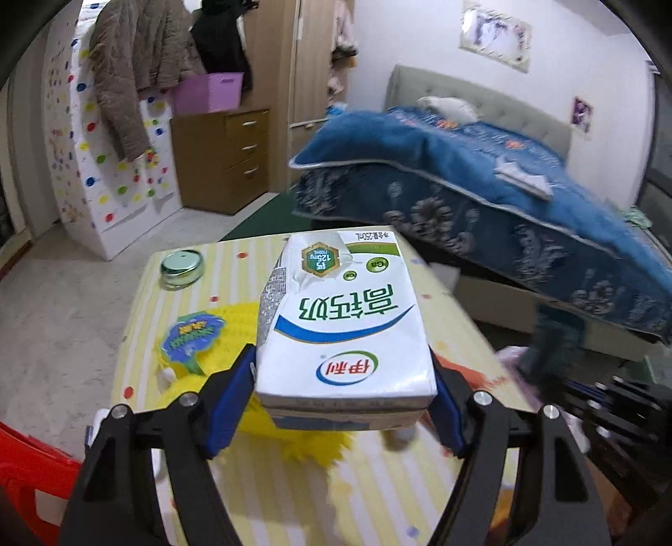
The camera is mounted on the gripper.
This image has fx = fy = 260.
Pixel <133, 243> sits 1114 millimetres from the camera.
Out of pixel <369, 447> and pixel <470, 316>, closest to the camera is pixel <369, 447>.
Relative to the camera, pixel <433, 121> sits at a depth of 1566 millimetres.
